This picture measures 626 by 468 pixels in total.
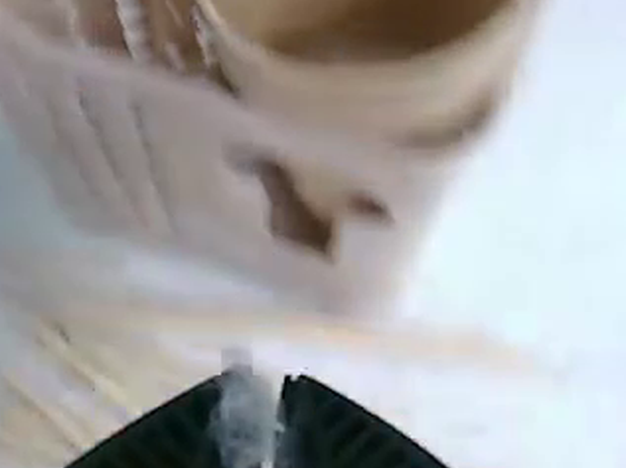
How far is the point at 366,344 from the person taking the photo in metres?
0.342

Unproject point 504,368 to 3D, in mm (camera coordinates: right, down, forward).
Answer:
(73, 51, 340)

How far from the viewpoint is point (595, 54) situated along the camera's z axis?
1.283ft

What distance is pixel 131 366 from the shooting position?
1.103 feet

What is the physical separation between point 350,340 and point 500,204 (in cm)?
8.4

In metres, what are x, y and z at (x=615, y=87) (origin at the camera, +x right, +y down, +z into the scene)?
(0.129, -0.063, 0.385)

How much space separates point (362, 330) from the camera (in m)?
0.344

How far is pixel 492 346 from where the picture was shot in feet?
1.125

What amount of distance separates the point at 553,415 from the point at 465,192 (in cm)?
9.5

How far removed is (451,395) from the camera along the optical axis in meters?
0.336

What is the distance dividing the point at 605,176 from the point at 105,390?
218 millimetres

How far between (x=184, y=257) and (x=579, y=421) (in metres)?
0.164

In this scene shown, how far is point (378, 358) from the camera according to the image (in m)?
0.341

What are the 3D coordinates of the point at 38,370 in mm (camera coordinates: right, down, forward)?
(-104, 52, 335)

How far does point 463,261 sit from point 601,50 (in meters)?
0.118

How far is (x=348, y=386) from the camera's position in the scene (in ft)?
1.105

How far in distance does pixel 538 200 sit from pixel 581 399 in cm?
8.2

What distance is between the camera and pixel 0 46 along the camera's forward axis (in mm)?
219
